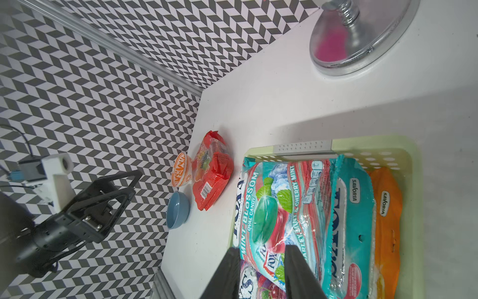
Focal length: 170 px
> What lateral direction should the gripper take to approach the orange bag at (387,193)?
Right.
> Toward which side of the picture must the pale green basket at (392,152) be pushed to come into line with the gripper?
Left.
